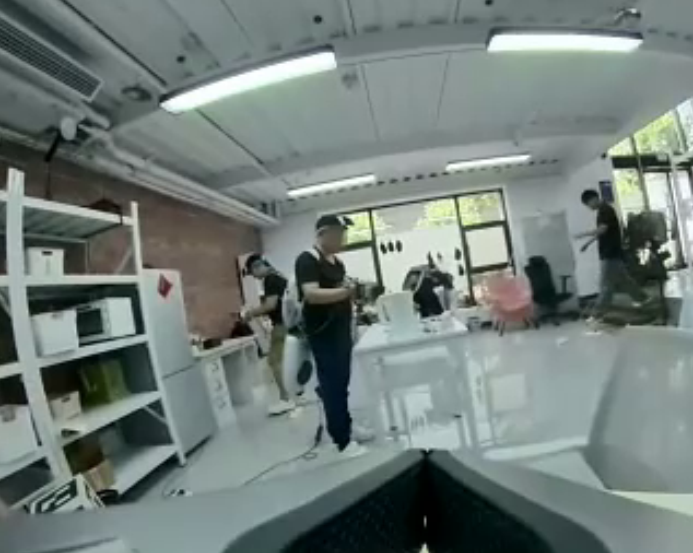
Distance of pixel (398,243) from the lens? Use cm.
488.7 centimeters

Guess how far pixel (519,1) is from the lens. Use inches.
66.3 inches

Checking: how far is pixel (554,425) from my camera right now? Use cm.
174.7 centimeters

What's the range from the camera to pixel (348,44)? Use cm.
210.6 centimeters

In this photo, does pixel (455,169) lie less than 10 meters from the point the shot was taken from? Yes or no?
Yes

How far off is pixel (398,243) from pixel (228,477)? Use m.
3.741 meters

